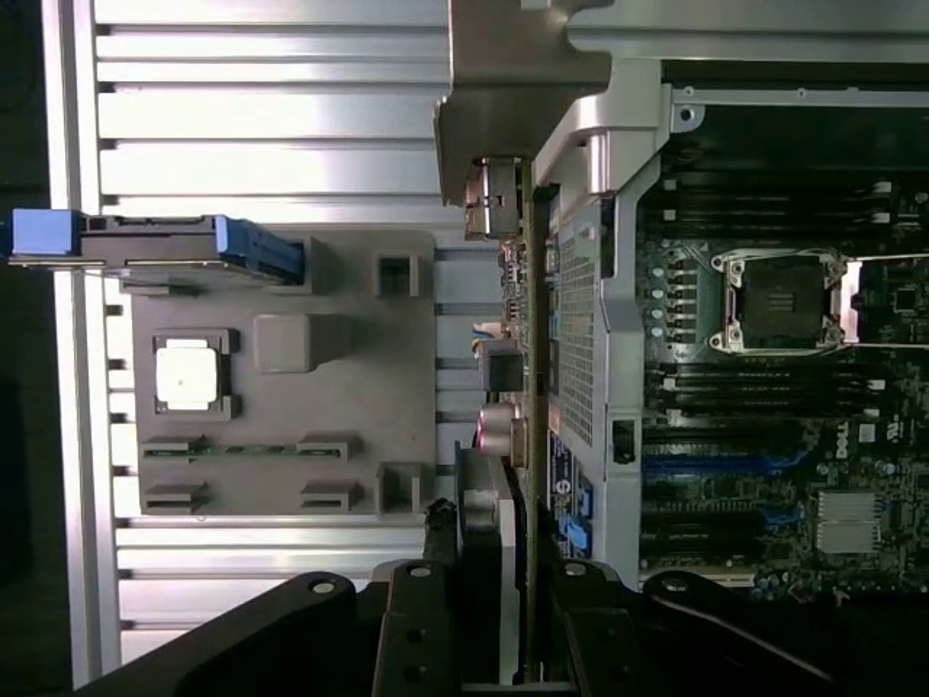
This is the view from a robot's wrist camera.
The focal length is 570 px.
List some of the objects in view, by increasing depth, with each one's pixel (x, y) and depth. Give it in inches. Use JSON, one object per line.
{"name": "silver CPU chip", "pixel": [186, 371], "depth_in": 15.6}
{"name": "computer motherboard", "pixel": [784, 437], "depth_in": 16.0}

